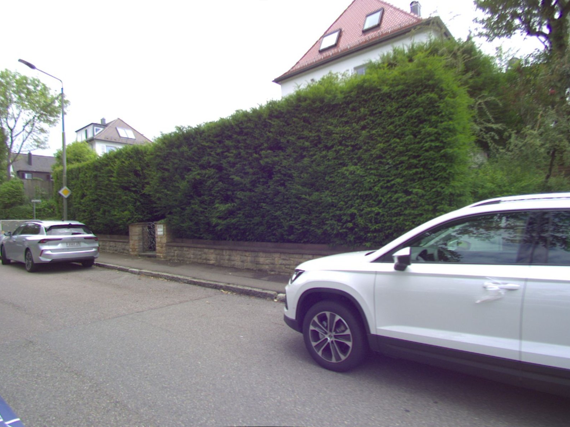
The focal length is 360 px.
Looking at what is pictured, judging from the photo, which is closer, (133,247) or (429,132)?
(429,132)

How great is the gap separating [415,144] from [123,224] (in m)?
10.5

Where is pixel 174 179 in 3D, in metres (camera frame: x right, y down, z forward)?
(-3.41, -1.02, 10.82)

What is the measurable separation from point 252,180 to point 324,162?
2.06 m

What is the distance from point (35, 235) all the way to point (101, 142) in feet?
105

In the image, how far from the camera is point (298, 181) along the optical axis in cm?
789

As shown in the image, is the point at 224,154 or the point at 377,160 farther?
the point at 224,154

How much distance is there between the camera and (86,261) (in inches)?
428

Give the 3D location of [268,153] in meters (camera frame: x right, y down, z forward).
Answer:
(-0.41, -1.37, 8.40)

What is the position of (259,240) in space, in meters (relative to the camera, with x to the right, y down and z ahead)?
(-0.67, 0.70, 9.31)

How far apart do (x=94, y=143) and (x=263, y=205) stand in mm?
36082

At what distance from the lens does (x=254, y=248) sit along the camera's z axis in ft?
28.5

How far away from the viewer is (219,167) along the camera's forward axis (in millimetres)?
9918

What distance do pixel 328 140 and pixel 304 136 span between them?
2.72ft

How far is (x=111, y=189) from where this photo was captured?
13.4 m

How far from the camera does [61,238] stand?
975 cm

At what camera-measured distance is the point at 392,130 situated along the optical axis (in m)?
6.65

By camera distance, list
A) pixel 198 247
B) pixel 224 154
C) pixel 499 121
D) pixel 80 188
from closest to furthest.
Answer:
pixel 499 121 → pixel 224 154 → pixel 198 247 → pixel 80 188

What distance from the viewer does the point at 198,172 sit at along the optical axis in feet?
32.0

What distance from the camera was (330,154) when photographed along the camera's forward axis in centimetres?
754

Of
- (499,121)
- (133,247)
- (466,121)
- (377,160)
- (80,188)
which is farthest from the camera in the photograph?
(80,188)

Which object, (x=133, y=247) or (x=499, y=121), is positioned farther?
(x=133, y=247)

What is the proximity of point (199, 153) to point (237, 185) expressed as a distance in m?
1.81
